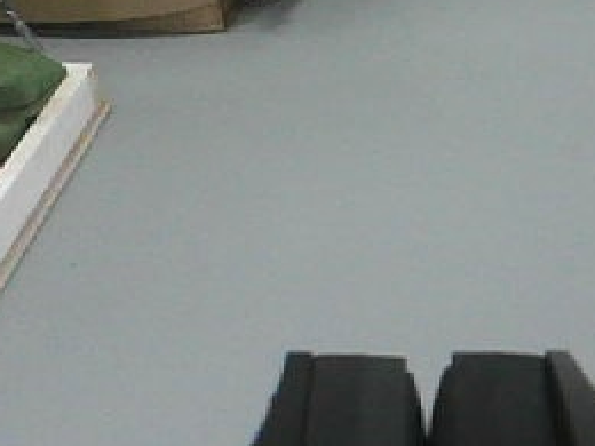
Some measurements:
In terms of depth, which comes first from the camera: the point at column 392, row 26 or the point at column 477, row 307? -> The point at column 477, row 307, it seems.
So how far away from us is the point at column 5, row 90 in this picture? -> I'd estimate 5.9 feet.
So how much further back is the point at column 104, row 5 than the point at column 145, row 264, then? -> My estimate is 1.8 feet.
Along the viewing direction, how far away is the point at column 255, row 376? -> The camera is 4.8 feet from the point at column 255, row 376.
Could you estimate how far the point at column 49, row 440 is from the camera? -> The camera is 4.6 feet from the point at column 49, row 440.
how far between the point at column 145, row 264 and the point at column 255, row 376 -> My estimate is 1.0 feet.
